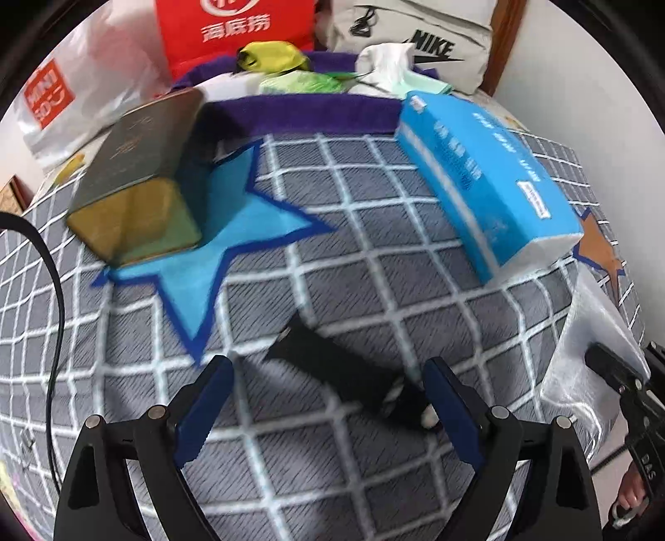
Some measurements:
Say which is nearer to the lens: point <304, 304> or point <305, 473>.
Point <305, 473> is closer.

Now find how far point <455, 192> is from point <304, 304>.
The distance is about 12.1 cm.

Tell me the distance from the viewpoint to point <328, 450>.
Around 10.1 cm.

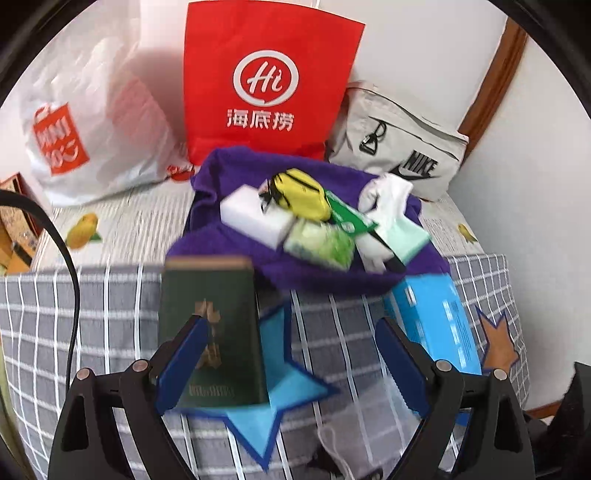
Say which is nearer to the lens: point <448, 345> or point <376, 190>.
Point <448, 345> is closer.

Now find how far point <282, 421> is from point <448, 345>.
The distance is about 18.4 cm.

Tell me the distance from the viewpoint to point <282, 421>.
Around 17.0 cm.

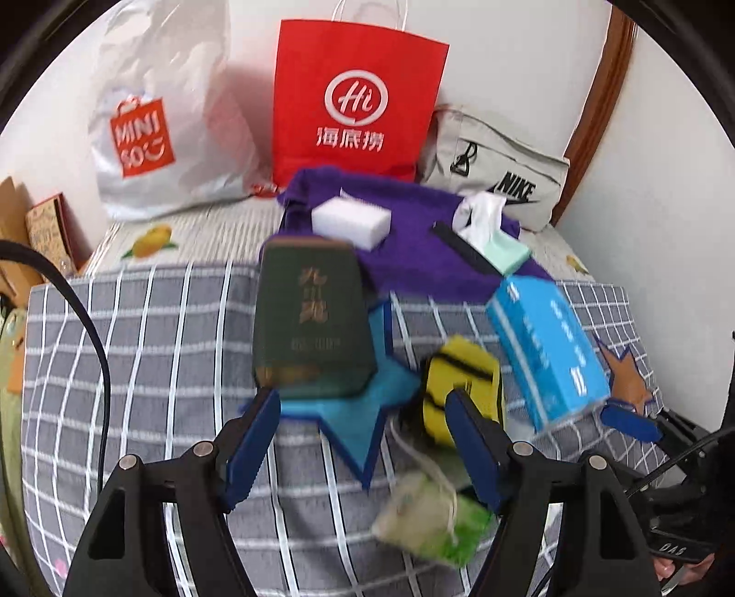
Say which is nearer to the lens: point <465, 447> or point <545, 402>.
Point <465, 447> is closer.

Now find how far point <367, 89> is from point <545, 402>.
The distance is about 42.4 cm.

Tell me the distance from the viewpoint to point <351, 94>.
Around 29.1 cm.

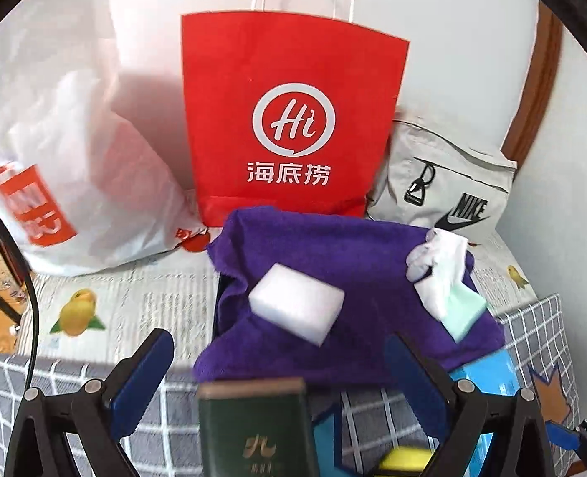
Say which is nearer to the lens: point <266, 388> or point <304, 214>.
Point <266, 388> is closer.

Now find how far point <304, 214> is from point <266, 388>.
The distance is about 22.1 cm.

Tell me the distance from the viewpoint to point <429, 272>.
Around 29.0 cm.

